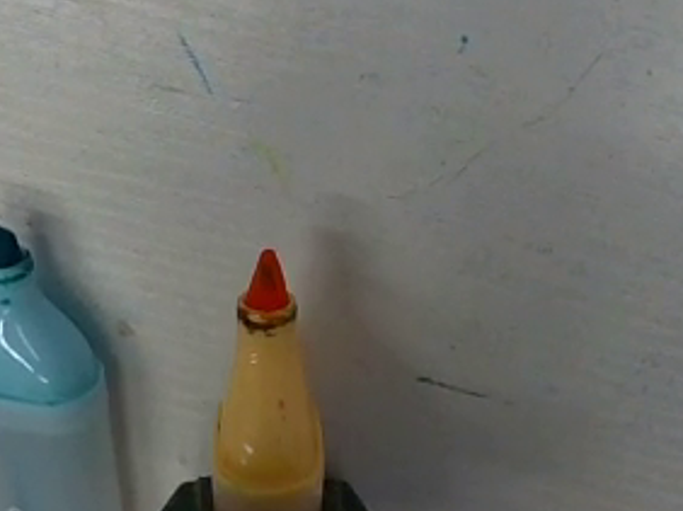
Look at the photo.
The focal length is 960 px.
Q1. Under 30 centimetres from the camera, the surface at (483,391)?
A1. yes

Q2. Is there a light blue marker in this image?
A2. yes

Q3. I want to know how far the surface at (253,228) is from the camera. Measure in centimetres. Digits only.
A3. 12.5

